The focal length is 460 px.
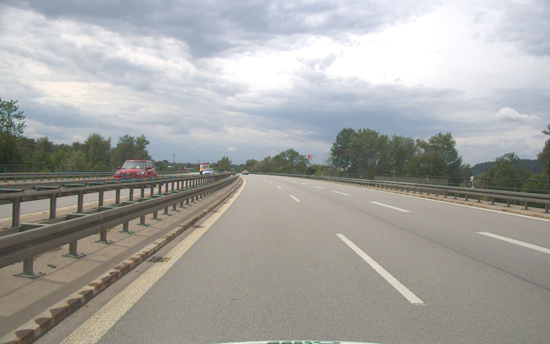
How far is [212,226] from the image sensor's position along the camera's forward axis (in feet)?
40.8

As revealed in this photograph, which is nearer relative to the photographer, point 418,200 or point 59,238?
point 59,238

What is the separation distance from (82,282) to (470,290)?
486cm

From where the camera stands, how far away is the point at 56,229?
545cm

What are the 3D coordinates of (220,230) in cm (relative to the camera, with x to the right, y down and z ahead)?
(-149, 147, 1167)

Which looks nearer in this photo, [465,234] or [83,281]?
[83,281]

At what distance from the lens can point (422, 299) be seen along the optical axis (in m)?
5.48

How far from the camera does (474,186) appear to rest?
73.0 feet

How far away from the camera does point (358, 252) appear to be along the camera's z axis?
8544mm

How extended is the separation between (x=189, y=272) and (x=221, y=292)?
4.15ft

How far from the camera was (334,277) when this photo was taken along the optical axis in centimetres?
654

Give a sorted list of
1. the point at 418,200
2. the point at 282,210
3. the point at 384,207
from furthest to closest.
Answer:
the point at 418,200, the point at 384,207, the point at 282,210

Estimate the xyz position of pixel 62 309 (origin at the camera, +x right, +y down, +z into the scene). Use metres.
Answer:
(-2.21, 1.36, 4.72)

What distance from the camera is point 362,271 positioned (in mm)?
6893

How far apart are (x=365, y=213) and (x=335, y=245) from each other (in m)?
7.14

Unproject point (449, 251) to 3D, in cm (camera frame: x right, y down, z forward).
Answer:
(324, 149, 880)

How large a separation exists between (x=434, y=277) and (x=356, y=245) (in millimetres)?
2780

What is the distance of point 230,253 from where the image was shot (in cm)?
842

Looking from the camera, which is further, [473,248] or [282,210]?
[282,210]

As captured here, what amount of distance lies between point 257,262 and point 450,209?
12.5 m

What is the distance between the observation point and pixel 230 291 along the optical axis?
19.0 feet

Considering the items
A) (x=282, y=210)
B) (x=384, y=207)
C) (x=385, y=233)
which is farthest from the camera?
(x=384, y=207)

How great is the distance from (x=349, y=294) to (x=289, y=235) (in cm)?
520
